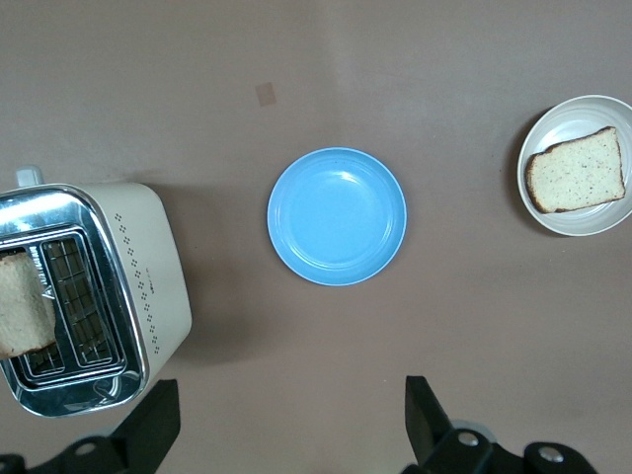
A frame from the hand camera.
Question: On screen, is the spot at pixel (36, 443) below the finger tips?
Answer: Yes.

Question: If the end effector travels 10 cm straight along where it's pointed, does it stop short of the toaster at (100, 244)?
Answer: Yes.

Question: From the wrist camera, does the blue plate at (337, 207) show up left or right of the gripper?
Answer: right

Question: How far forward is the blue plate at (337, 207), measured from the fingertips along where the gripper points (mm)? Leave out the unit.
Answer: 405

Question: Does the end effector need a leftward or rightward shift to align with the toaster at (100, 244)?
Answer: left

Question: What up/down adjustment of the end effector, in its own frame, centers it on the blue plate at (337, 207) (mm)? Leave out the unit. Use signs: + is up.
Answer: 76

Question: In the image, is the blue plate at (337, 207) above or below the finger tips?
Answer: Above.

